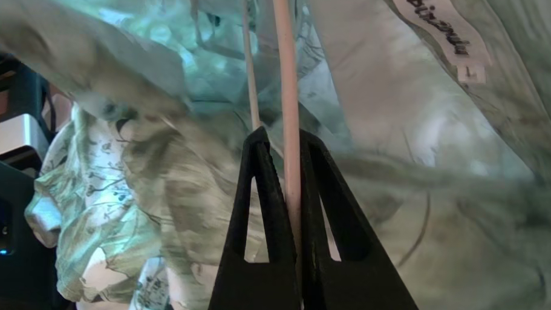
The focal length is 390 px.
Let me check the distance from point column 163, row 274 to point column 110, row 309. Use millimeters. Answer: 101 mm
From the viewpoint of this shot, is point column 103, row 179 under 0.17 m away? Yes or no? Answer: No
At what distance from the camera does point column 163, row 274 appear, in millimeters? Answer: 300 mm
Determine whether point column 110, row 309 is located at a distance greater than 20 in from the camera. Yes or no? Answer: No
